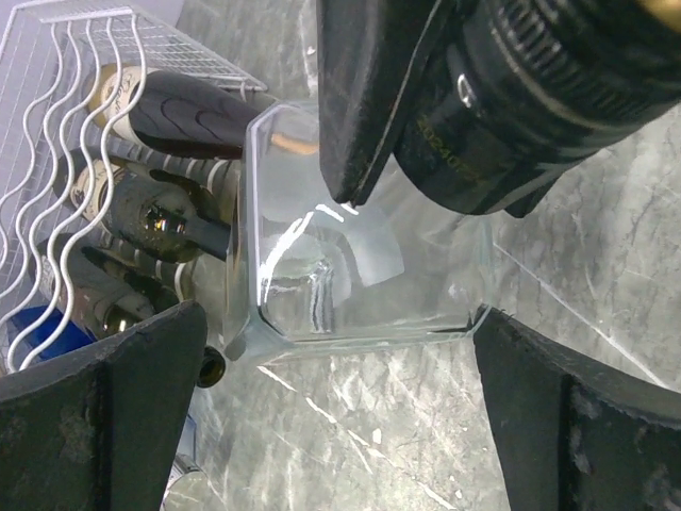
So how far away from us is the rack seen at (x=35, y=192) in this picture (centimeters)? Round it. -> Approximately 47 centimeters.
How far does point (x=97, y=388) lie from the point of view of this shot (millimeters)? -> Approximately 87 millimeters.
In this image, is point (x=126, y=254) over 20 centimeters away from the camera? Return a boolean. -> True
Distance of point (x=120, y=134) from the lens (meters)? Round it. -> Approximately 0.44 meters.
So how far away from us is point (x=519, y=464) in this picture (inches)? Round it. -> Approximately 4 inches.
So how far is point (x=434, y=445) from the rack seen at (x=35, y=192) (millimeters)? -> Approximately 455 millimeters.
